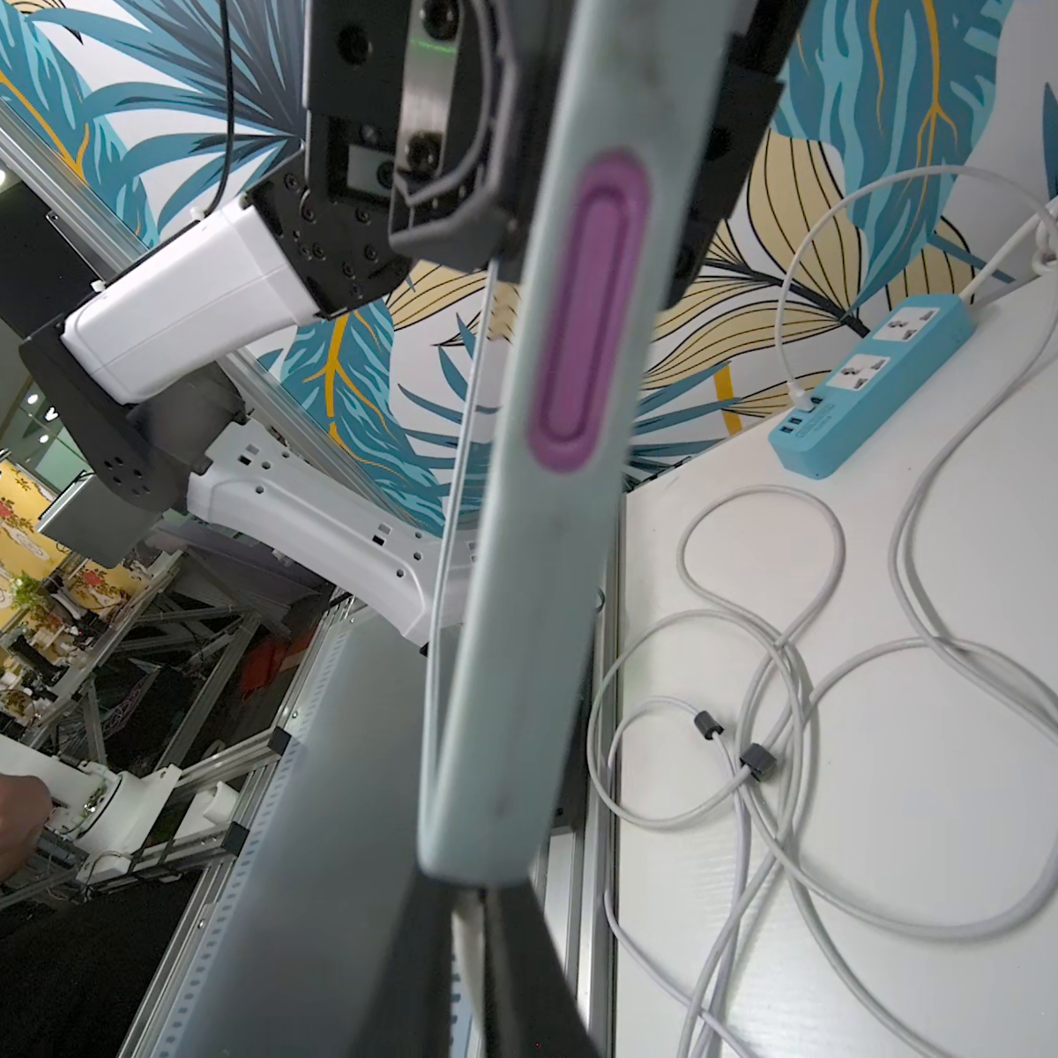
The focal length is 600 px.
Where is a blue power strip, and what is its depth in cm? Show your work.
Location: (905, 350)
Edges: (848, 358), (897, 407)
Size in pixels = √((897 - 848)² + (407 - 358)²) = 69 px
Real size ≈ 5.2 cm
Distance = focal length × real size / size in pixels = 600 × 5.2 / 69 = 45.2 cm
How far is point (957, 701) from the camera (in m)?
0.310
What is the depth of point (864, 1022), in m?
0.258
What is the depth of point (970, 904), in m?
0.259
